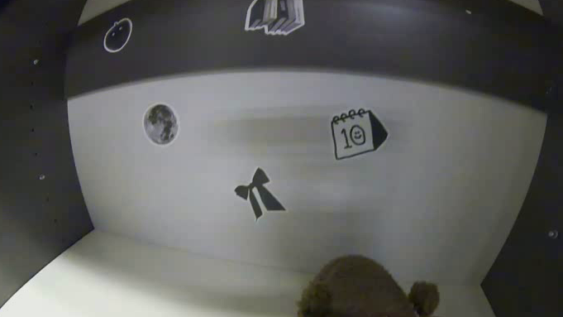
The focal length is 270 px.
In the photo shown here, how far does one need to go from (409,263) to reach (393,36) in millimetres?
222

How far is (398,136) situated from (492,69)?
0.353ft

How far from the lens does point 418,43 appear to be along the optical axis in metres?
0.160

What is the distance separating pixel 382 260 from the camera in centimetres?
20.9

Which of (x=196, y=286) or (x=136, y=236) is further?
(x=136, y=236)

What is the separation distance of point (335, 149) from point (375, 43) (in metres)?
0.098

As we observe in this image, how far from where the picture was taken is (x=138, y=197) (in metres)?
0.254

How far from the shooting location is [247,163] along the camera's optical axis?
0.703 ft

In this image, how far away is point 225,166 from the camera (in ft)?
0.721

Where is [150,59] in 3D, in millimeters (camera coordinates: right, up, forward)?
(-124, 112, 211)

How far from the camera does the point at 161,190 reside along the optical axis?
9.59 inches

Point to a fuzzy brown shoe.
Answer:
(369, 315)

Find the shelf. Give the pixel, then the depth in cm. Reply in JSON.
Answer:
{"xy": [125, 315], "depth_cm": 16.1}

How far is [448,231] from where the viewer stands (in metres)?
0.187

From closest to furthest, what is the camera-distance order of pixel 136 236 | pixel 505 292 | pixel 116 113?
pixel 505 292, pixel 116 113, pixel 136 236

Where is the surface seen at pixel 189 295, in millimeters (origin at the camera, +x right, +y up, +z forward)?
(-88, -134, 198)

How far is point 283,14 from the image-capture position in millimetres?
178

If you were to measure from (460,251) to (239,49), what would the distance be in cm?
27.6
